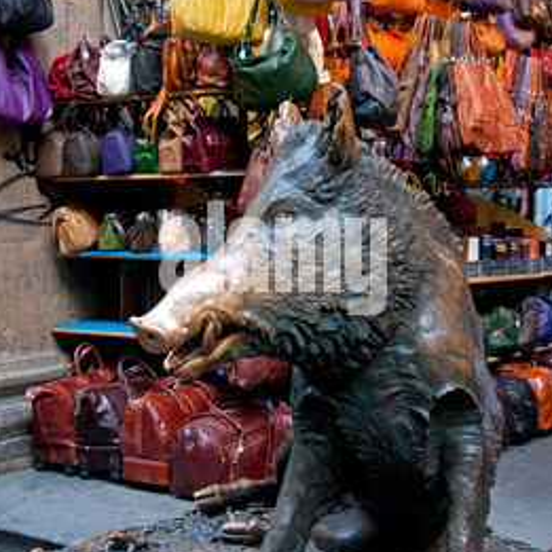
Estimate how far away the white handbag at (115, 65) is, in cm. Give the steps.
Edges: (117, 39), (112, 98)
Physical span ≈ 37.0 cm
Apparent span = √((117 − 112)² + (98 − 39)²) = 59 px
Focal length ≈ 910 px
Depth = focal length × physical span ÷ apparent span = 910 × 37.0 ÷ 59 = 570.7 cm
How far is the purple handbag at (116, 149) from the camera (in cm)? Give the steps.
Edges: (118, 127), (118, 175)
Physical span ≈ 29.6 cm
Apparent span = 175 − 127 = 48 px
Depth = focal length × physical span ÷ apparent span = 910 × 29.6 ÷ 48 = 561.2 cm
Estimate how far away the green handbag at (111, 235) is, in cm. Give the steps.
Edges: (112, 213), (112, 252)
Physical span ≈ 24.7 cm
Apparent span = 252 − 213 = 39 px
Depth = focal length × physical span ÷ apparent span = 910 × 24.7 ÷ 39 = 576.3 cm
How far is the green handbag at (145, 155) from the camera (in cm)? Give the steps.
Edges: (142, 137), (142, 174)
Physical span ≈ 22.2 cm
Apparent span = 174 − 137 = 37 px
Depth = focal length × physical span ÷ apparent span = 910 × 22.2 ÷ 37 = 546.0 cm
